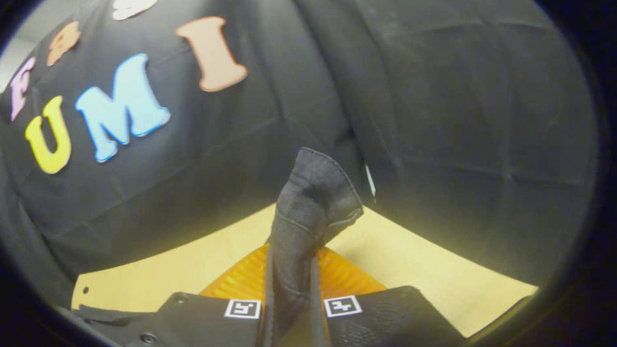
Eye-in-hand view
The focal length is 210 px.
Depth estimate for the point at (400, 36), please. Answer: Approx. 14.5 in
Depth estimate for the point at (422, 186), please. Answer: Approx. 22.3 in
Depth estimate for the point at (239, 218), please. Answer: Approx. 21.9 in
Depth estimate for the point at (121, 195), please. Answer: Approx. 16.2 in
Depth estimate for the point at (297, 265), please. Answer: Approx. 4.5 in
Depth estimate for the point at (205, 131), please. Answer: Approx. 18.8 in
Give me the direct distance from the point at (400, 36) to the point at (205, 131). Answer: Approx. 22.5 in
I want to know how far the point at (239, 218) is from the point at (297, 265). Answer: Approx. 19.2 in
